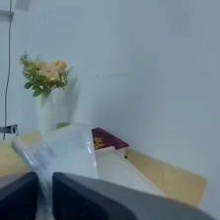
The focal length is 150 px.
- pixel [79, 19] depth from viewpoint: 0.532 meters
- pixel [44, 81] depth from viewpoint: 0.463 meters
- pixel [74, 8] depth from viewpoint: 0.537 meters
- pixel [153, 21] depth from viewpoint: 0.376 meters
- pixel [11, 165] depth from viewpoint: 0.353 meters
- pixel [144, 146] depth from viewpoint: 0.456 meters
